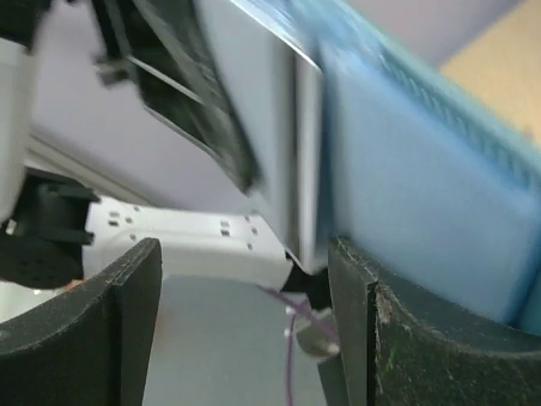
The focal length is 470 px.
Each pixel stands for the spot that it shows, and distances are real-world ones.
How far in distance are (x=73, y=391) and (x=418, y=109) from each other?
0.265 feet

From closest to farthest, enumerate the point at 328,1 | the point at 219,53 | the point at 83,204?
the point at 328,1
the point at 219,53
the point at 83,204

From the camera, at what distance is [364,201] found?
0.405 feet

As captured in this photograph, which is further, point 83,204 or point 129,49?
point 83,204

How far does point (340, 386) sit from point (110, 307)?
48.5 cm

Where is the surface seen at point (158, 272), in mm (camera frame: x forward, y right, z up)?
(143, -34, -21)

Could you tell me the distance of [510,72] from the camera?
0.572 metres

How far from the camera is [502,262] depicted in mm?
93

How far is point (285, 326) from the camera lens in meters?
0.627

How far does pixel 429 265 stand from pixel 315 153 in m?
0.039

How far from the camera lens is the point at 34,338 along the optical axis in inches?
2.75

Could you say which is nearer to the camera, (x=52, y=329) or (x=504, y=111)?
(x=52, y=329)

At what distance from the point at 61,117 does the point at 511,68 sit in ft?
1.960

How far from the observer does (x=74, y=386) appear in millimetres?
74

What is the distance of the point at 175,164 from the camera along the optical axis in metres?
0.745

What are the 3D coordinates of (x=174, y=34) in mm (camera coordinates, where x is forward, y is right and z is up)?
(153, -32, 56)

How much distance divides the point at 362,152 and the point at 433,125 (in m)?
0.022

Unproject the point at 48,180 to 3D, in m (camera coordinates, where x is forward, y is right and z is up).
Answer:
(0.420, -0.204, 0.021)

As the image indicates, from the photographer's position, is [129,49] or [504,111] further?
[504,111]

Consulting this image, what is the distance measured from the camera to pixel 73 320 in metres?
0.081

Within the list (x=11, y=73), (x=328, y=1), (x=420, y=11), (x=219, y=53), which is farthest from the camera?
(x=420, y=11)

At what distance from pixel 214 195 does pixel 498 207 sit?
0.729 m

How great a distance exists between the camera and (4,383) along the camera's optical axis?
53 mm
